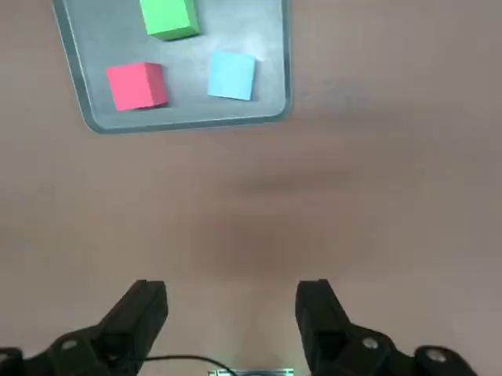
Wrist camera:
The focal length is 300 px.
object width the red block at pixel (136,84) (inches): 3
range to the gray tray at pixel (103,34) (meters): 0.47
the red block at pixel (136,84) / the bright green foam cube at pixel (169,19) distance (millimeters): 98
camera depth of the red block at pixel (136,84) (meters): 0.43
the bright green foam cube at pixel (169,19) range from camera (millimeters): 404
